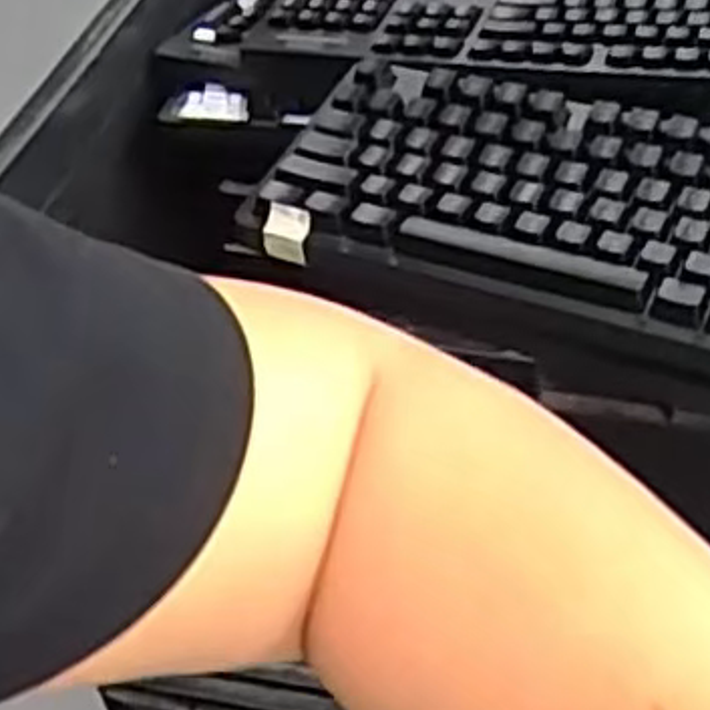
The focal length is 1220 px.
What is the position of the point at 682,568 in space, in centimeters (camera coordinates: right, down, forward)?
(6.8, 4.4, 24.8)

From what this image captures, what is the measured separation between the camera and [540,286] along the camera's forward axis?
0.52 metres

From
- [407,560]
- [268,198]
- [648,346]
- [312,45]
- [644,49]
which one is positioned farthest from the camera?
[312,45]

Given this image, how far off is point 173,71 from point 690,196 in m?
0.43

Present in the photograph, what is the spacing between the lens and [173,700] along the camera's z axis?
871 millimetres

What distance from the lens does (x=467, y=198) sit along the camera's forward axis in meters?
0.55

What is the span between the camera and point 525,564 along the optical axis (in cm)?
25.0

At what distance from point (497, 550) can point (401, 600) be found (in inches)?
0.90

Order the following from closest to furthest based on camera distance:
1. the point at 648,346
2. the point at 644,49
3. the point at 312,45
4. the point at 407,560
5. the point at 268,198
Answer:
the point at 407,560, the point at 648,346, the point at 268,198, the point at 644,49, the point at 312,45

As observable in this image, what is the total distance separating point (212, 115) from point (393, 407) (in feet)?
1.90

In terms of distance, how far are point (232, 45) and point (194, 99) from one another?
1.92 inches

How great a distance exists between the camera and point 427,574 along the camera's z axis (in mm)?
255

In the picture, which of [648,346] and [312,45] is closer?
[648,346]

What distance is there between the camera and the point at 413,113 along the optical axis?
59.5 cm

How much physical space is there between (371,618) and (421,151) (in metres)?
0.35

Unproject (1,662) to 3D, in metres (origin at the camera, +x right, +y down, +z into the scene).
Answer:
(-0.065, 0.057, 0.229)

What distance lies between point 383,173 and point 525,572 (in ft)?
1.12

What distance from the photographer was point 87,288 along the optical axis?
239 mm

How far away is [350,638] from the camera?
264 millimetres

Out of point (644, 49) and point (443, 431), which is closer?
point (443, 431)

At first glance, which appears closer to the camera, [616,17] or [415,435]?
[415,435]

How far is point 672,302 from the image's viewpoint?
19.43 inches

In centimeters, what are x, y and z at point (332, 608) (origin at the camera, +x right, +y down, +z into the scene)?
(-0.5, 5.6, 26.8)
